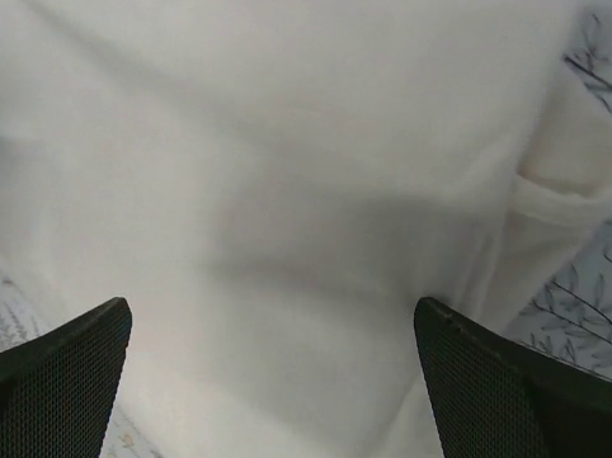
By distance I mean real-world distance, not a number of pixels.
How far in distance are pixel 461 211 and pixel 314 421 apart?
0.09 meters

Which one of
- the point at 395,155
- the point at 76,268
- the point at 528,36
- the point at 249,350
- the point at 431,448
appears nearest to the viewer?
the point at 528,36

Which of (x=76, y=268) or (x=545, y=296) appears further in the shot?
(x=76, y=268)

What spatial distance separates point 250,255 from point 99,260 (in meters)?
0.09

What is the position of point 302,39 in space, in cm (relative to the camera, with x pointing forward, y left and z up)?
(14.5, 0.1, 5.4)

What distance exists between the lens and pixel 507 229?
0.14 m

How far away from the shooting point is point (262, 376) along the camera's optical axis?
188mm

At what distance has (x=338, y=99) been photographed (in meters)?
0.14

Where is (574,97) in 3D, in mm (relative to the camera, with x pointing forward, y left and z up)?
(129, -67, 33)

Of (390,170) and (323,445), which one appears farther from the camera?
(323,445)

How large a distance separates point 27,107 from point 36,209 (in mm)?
53

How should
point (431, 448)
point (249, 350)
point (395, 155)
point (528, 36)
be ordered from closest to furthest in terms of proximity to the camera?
point (528, 36) → point (395, 155) → point (431, 448) → point (249, 350)

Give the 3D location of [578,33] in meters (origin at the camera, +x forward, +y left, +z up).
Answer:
(0.130, -0.068, 0.049)

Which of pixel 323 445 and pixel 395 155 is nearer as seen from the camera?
pixel 395 155

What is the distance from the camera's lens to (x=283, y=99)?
6.10 inches

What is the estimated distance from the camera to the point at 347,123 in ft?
0.48

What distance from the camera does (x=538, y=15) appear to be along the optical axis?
0.390ft

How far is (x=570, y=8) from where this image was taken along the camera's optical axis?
11.8 centimetres

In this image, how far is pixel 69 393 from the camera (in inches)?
4.00

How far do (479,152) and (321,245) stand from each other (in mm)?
58

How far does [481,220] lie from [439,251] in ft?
0.05

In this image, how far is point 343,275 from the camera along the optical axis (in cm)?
16.4
